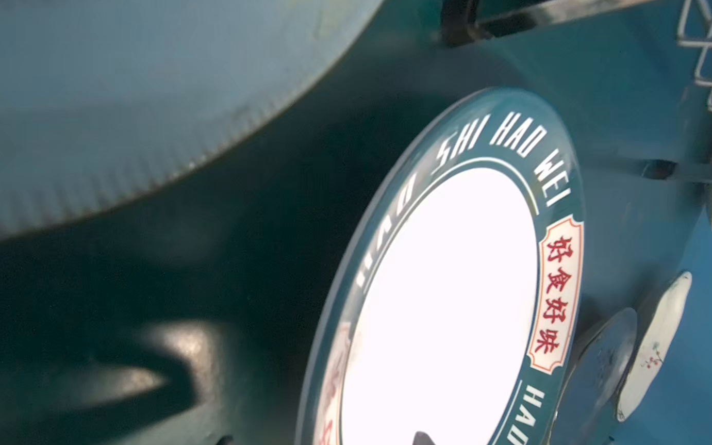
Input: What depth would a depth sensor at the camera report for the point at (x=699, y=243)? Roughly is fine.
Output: 579 millimeters
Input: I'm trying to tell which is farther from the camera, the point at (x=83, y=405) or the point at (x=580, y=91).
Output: The point at (x=580, y=91)
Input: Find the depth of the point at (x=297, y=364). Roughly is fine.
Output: 119 millimeters
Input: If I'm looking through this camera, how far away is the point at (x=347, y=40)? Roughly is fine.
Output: 79 millimeters
